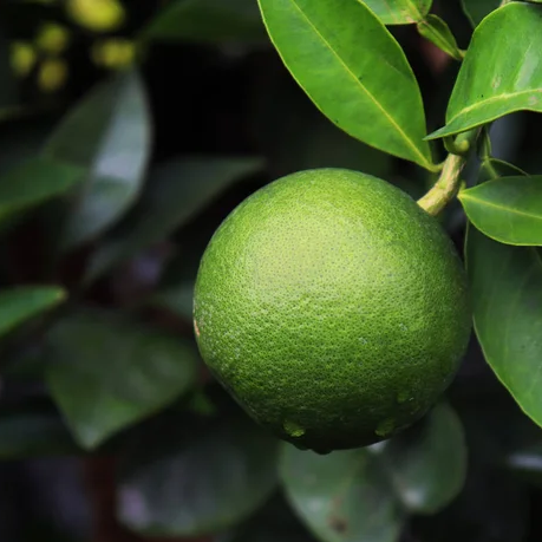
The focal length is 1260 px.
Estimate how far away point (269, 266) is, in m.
0.285
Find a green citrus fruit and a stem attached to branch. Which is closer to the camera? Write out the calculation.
Green citrus fruit: pixel (331, 308), depth ≈ 28.2 cm
Stem attached to branch: pixel (444, 185), depth ≈ 31.3 cm
Compare the depths: 28.2 < 31.3
Closer: green citrus fruit
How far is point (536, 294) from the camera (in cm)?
30.7
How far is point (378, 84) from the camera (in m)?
0.305
